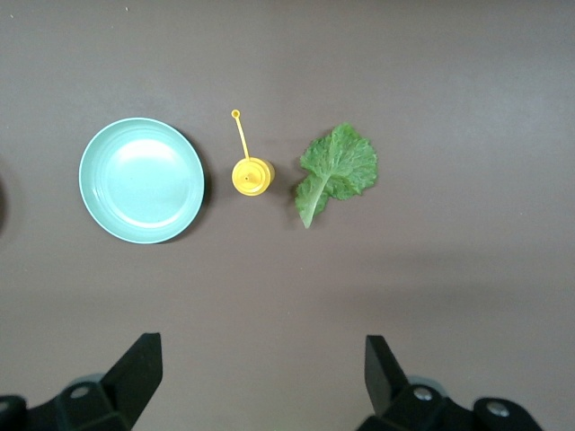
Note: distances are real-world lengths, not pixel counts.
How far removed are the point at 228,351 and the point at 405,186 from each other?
1.373 feet

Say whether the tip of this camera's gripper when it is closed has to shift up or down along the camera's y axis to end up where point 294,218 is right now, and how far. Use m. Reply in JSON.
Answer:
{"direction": "up", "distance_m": 0.057}

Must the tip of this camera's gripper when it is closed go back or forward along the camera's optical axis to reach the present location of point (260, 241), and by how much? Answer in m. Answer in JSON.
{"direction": "forward", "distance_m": 0.422}

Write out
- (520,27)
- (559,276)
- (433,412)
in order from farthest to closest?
(559,276), (520,27), (433,412)

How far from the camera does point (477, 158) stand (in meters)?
0.564

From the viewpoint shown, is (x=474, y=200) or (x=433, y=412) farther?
(x=474, y=200)

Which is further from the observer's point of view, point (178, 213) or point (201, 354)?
point (201, 354)

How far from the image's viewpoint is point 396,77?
21.54 inches

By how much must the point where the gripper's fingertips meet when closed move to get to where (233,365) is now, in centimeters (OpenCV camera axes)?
(-9.1, 20.5, 45.5)

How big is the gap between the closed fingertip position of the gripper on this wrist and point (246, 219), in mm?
425

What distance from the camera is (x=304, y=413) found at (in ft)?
2.073

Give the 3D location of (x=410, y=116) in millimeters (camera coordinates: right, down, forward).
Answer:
(193, -162, 555)

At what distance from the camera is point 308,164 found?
0.551 meters

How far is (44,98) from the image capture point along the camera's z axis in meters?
0.553

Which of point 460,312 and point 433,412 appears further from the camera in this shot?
point 460,312

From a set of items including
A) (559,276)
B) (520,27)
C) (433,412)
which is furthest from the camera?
(559,276)

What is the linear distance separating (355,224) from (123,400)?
49.6cm

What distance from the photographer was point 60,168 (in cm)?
56.8

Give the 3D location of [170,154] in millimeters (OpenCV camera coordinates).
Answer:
(-193, -100, 559)

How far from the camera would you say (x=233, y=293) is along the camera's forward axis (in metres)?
0.599

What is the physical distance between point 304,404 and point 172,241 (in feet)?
1.240

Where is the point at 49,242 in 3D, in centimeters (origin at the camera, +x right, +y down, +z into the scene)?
(-40.9, 4.4, 58.6)

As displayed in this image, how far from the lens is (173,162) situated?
22.10 inches

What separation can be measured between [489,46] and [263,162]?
41.3 cm

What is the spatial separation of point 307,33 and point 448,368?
619 millimetres

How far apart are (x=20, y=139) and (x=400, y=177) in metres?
0.624

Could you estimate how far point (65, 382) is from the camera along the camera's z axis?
624mm
